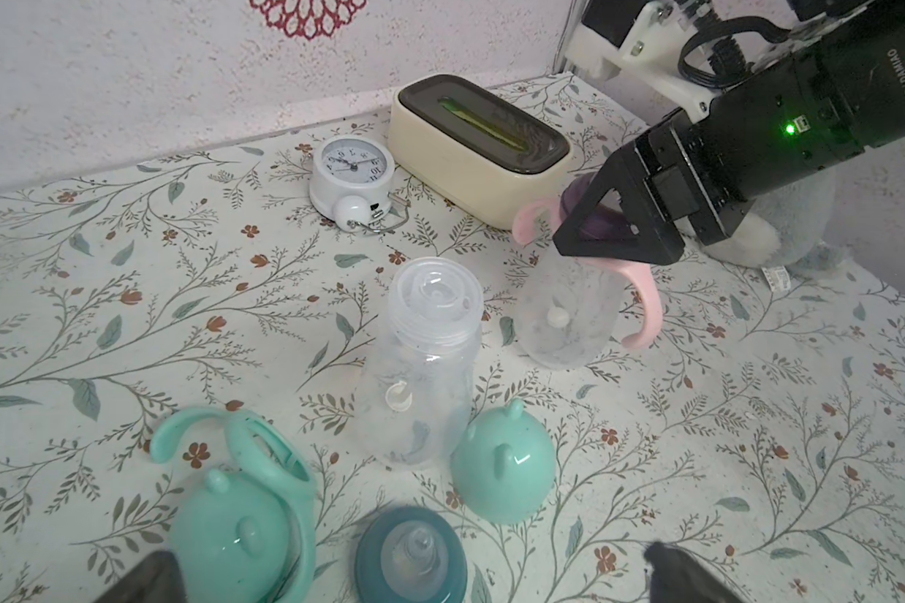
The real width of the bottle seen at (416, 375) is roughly 0.062 m.
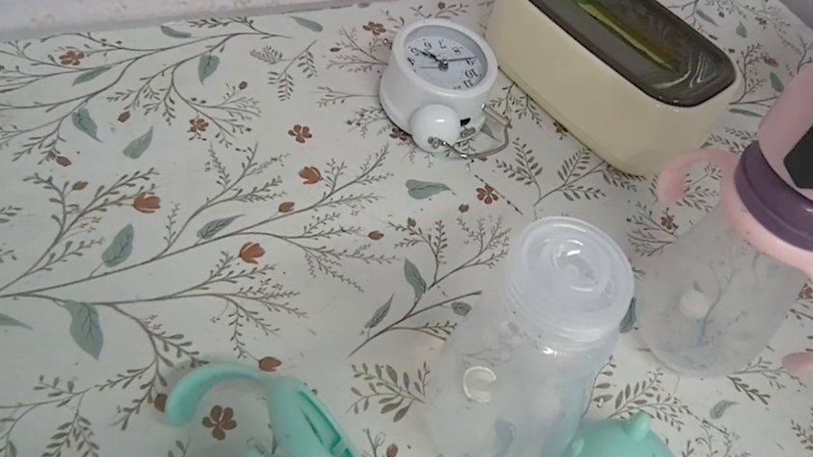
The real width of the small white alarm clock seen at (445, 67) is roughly 0.075 m.
